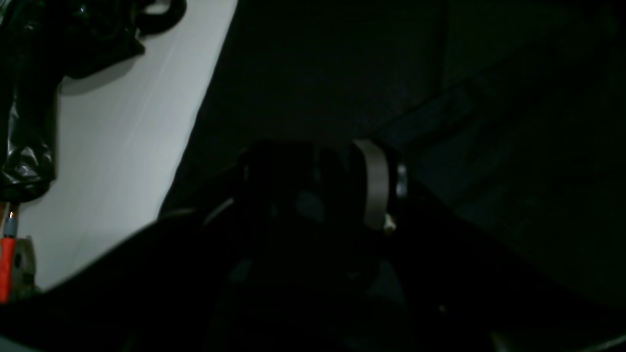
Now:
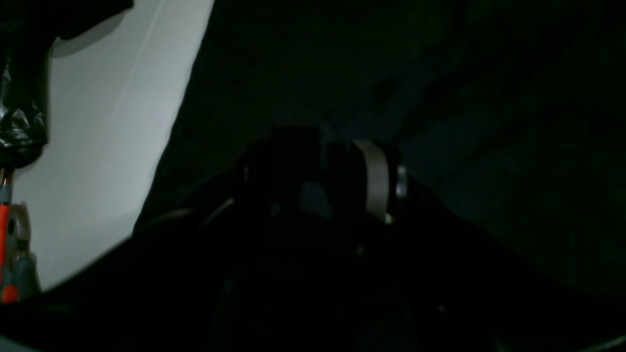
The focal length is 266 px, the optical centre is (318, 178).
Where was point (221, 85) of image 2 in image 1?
[224, 131]
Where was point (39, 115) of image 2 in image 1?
[48, 153]
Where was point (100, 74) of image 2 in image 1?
[109, 115]
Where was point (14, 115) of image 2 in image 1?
[23, 153]
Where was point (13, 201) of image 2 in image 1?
[19, 235]
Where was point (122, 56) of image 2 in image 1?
[130, 100]
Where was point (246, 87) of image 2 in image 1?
[246, 134]
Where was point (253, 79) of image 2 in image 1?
[253, 127]
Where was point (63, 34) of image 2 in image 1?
[72, 74]
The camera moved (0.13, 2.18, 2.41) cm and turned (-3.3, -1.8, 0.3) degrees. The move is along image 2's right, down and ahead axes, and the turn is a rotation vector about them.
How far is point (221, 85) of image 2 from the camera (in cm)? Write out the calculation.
In image 1: (224, 131)
Lens distortion: small
With the camera's turn undone = (224, 131) rotated by (3.3, 1.8, -0.3) degrees = (232, 116)
Parallax in y = 116 - 85 = 31 px
Pixels from centre = 116 - 178 = -62 px
Depth = (focal length * move down - pixels from centre * move ahead) / parallax = (266 * 2.18 - (-62) * 2.41) / 31 = (579.88 - (-149.42)) / 31 = 729.3 / 31 = 23.5 cm
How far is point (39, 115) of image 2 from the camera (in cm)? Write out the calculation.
In image 1: (48, 153)
Lens distortion: too large to triangulate
Depth by eye ~ 27.7 cm
